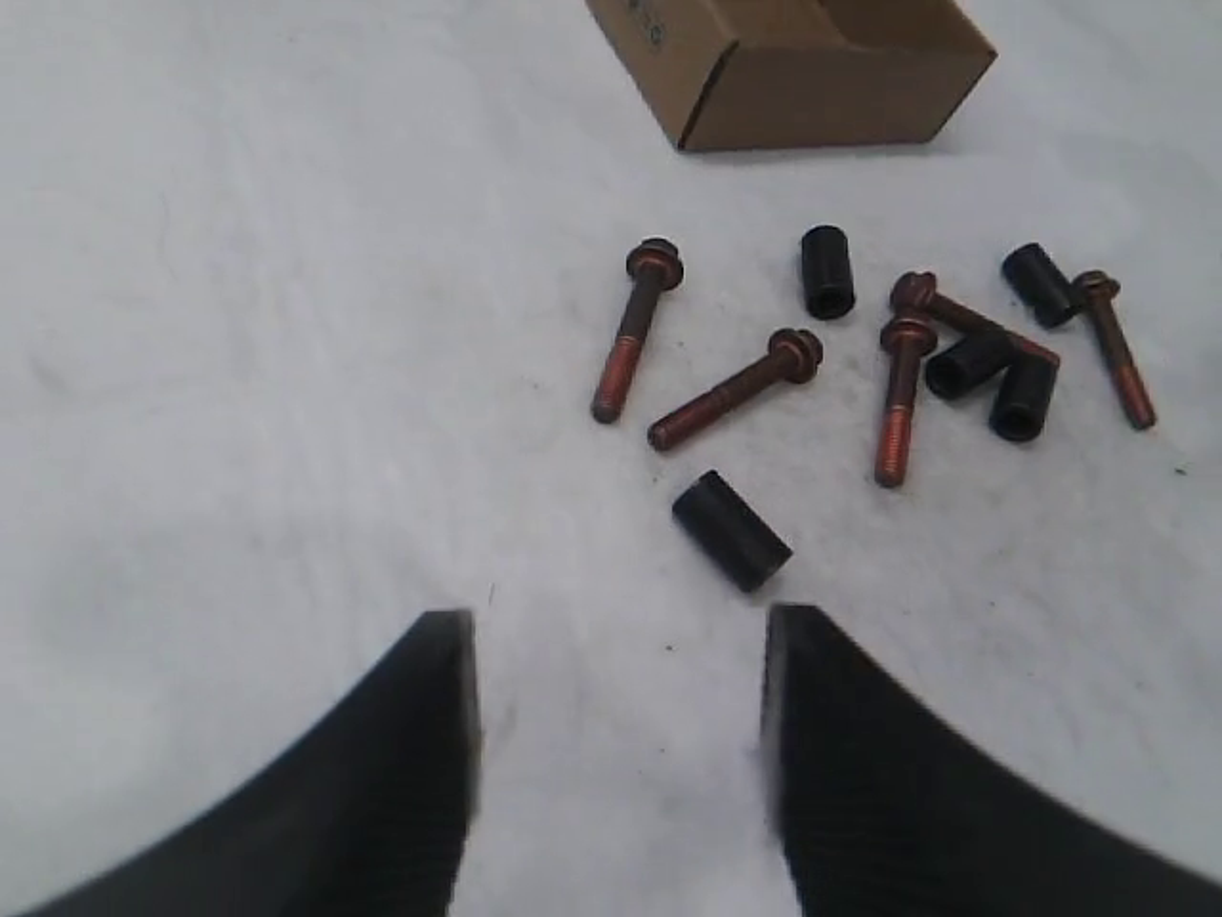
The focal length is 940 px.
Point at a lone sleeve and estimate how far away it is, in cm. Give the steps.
Position in the image: (732, 528)
Opposite edges: (686, 489), (771, 574)
Size in the image = √((771 - 686)² + (574 - 489)²) = 120 px
Real size ≈ 3.3 cm
Distance = focal length · real size / size in the image = 940 · 3.3 / 120 = 25.9 cm
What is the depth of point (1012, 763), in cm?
26.7
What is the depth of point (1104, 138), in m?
0.519
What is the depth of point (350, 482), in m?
0.245
